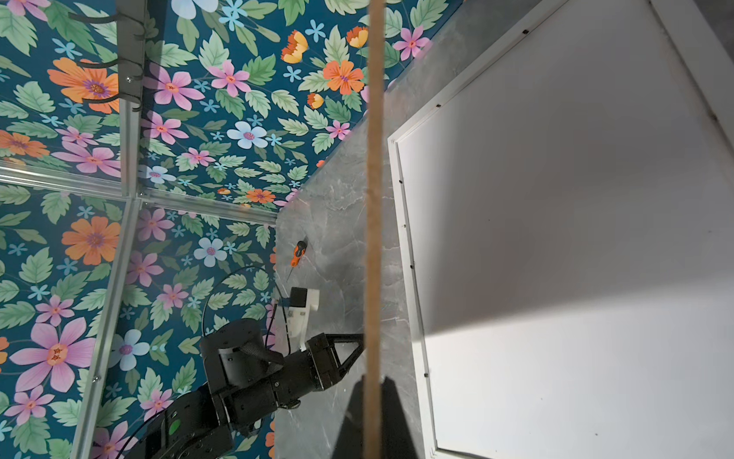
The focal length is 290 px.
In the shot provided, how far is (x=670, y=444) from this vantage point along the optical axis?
0.684ft

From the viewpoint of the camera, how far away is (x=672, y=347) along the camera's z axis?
0.21m

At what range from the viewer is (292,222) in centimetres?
86.9

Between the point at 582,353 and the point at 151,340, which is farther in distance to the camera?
the point at 151,340

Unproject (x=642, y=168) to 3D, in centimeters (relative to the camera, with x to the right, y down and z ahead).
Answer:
(23.0, -4.8, 23.9)

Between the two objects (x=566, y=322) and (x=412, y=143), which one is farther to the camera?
(x=412, y=143)

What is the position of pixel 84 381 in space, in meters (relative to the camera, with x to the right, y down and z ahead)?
(-0.645, 0.325, 0.675)

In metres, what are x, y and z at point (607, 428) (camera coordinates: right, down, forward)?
(0.197, 0.154, 0.237)

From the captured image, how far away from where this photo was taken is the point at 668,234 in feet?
0.73

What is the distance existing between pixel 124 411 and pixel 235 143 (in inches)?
25.67

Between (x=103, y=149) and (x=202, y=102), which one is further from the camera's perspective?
(x=103, y=149)

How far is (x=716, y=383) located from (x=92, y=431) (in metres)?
0.99

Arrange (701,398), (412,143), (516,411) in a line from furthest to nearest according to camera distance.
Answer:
(412,143)
(516,411)
(701,398)

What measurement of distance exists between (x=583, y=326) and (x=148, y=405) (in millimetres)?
928

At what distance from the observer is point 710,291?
20.2 cm

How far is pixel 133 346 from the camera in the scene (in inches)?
29.32

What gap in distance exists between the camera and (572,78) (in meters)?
0.29

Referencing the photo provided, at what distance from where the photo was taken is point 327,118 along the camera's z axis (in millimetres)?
659

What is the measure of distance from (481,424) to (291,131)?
633 mm

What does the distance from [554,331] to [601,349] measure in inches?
1.44

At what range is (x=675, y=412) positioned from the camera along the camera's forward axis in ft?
0.68

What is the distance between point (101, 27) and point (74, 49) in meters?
0.07

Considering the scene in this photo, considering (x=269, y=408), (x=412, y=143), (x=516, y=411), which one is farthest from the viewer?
(x=412, y=143)
